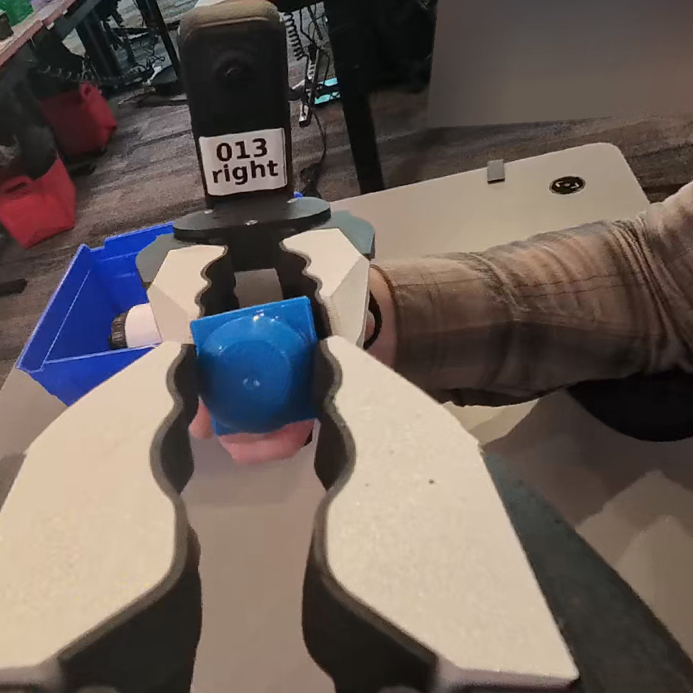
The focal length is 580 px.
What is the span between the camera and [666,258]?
421 millimetres

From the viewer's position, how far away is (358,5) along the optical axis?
169.9cm

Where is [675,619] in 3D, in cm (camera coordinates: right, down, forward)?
(19.2, 16.8, 37.1)

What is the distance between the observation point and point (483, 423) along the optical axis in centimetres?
49.7

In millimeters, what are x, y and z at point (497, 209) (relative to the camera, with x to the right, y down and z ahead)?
(160, -148, 712)

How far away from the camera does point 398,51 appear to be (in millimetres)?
2729

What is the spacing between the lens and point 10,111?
2686 millimetres

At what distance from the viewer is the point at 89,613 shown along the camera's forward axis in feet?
0.200

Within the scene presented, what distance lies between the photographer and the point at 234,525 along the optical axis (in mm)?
470

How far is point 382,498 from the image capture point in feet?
0.277

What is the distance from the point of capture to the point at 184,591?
0.227 ft

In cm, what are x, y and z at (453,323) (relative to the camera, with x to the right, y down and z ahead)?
(5.8, -1.0, 35.6)
